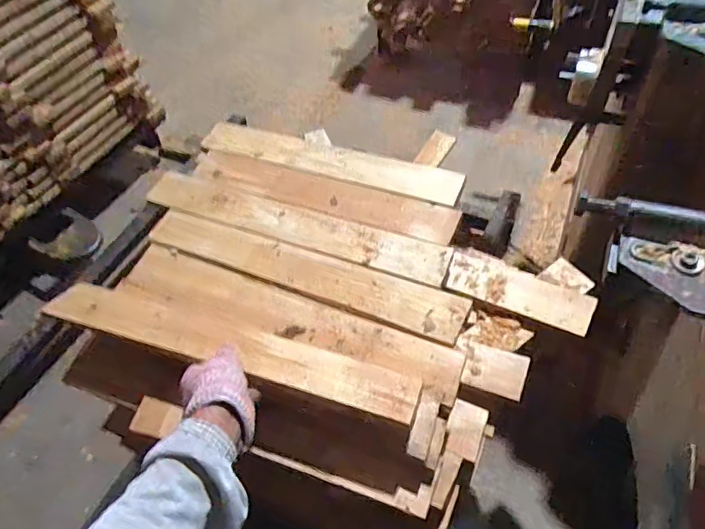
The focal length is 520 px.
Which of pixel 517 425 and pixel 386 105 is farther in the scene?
pixel 386 105

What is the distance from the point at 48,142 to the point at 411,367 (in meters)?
1.475

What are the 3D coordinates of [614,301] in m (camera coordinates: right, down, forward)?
(0.628, 0.089, 1.246)

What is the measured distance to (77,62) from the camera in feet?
5.386

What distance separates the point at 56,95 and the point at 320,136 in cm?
80.5

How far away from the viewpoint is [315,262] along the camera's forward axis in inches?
31.14

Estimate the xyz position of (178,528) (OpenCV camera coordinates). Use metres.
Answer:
(-0.146, 0.223, 0.439)

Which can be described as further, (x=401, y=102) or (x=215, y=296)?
(x=401, y=102)

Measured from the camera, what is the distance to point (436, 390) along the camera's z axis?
64.4 centimetres

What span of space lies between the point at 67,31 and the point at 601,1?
1.503 m

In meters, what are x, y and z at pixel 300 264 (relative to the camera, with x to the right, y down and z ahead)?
(-0.080, 0.000, 0.790)

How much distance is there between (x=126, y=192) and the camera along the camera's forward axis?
6.618 feet

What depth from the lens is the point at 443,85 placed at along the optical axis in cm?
217.8

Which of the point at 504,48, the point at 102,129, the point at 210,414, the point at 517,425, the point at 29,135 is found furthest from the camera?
the point at 504,48

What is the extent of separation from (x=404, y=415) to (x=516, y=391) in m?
0.228

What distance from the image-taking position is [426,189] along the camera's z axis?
851mm

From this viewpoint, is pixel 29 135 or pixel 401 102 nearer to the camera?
pixel 29 135

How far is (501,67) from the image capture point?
2129mm

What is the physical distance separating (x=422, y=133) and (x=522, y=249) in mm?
879

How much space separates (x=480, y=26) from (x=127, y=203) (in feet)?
5.095

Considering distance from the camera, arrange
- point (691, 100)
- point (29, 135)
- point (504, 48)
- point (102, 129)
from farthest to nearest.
point (504, 48)
point (102, 129)
point (29, 135)
point (691, 100)

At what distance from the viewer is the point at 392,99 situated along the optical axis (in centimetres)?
221.4

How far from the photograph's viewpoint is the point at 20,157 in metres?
1.537
